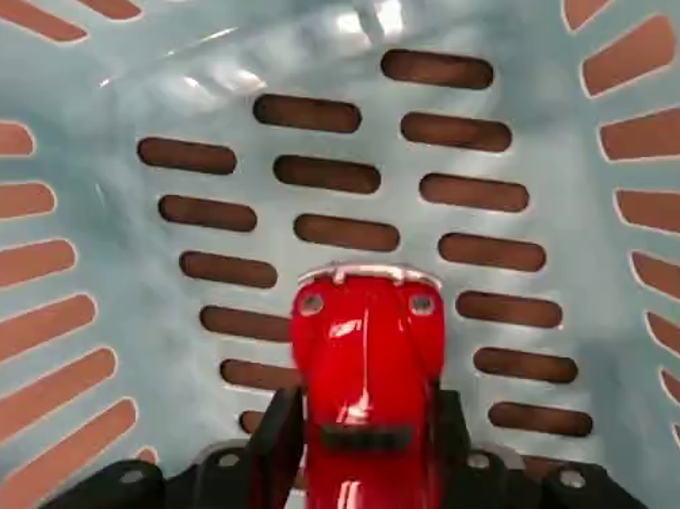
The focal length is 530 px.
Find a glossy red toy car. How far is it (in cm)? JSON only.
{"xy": [366, 320], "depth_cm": 13.7}
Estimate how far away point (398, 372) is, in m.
0.132
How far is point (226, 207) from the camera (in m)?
0.190
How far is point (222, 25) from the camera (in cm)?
17.3
